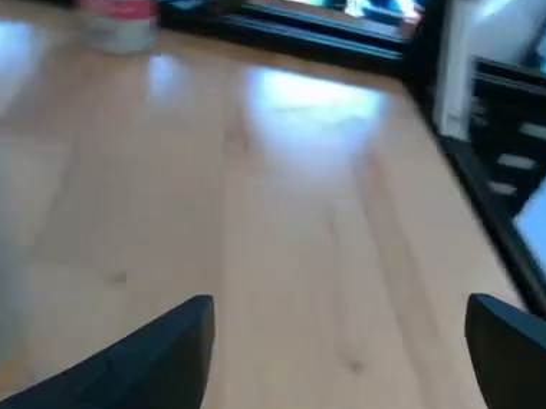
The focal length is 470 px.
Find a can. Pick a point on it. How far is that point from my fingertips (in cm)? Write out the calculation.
Where the fingertips would meet: at (334, 314), depth: about 11.0 cm
Can: at (117, 0), depth: about 35.8 cm
Ahead = object depth - fingertip depth = 35.8 - 11.0 = 24.8 cm
Right of the fingertips: about -14.5 cm
Down from the fingertips: about -20.0 cm
Total distance = sqrt(ahead^2 + right^2 + down^2) = sqrt(24.8^2 + (-14.5)^2 + (-20.0)^2) = 35.0 cm
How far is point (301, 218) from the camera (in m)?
0.293
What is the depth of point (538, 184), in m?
0.610
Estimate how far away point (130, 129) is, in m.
0.315
